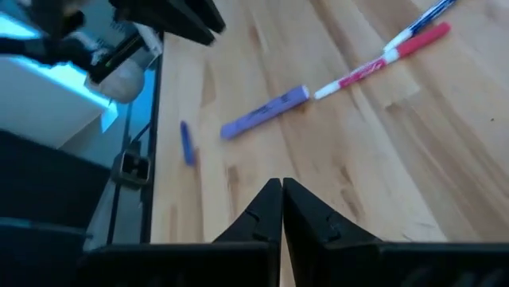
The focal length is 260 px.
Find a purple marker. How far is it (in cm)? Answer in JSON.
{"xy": [296, 96], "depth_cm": 29.0}
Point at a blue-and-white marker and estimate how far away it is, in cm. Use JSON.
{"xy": [394, 41], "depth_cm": 25.8}
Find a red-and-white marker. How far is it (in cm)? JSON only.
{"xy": [432, 35], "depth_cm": 23.8}
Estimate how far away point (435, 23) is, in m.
0.25
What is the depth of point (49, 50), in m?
0.63
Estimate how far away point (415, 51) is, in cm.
24.8
